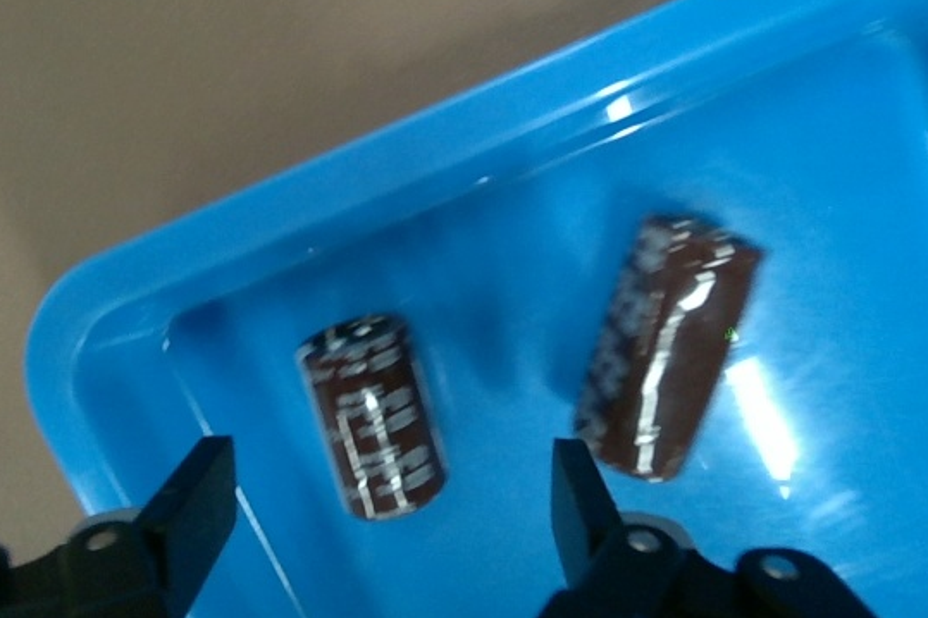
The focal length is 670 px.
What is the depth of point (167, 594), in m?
0.114
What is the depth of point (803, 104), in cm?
16.4
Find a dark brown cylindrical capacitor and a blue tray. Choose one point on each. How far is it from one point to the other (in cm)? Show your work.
Dark brown cylindrical capacitor: at (357, 364), depth ~ 16.3 cm
Blue tray: at (794, 104), depth ~ 16.4 cm
Difference in the image plane ~ 12.6 cm
Depth difference = 16.4 - 16.3 = 0.1 cm
Straight-line distance = sqrt(difference in the image plane**2 + depth difference**2) = sqrt(12.6**2 + 0.1**2) = 12.6 cm
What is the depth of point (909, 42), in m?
0.156
